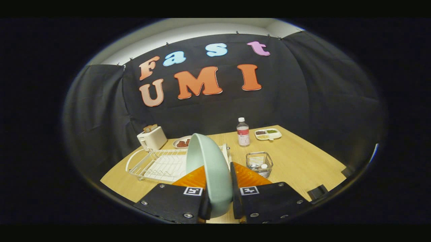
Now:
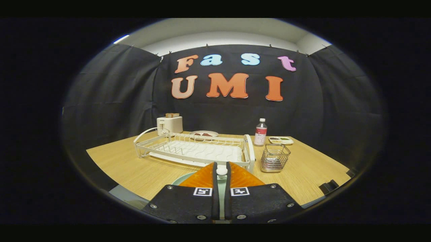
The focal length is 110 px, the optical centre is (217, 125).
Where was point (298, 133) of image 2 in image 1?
[286, 120]
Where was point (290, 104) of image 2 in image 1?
[270, 91]
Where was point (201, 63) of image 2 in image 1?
[164, 64]
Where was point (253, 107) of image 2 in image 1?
[231, 100]
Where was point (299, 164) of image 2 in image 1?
[288, 165]
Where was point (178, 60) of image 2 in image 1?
[140, 66]
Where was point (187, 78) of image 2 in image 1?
[153, 83]
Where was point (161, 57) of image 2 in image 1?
[123, 66]
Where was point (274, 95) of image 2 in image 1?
[251, 84]
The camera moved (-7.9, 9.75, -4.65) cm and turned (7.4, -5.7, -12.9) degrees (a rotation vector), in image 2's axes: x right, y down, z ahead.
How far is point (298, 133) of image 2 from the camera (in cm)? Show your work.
Match in image 1: (286, 120)
Lens distortion: too large to triangulate
Depth by eye: about 76.7 cm
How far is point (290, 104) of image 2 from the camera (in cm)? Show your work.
Match in image 1: (270, 91)
Lens distortion: too large to triangulate
Depth by eye: about 75.5 cm
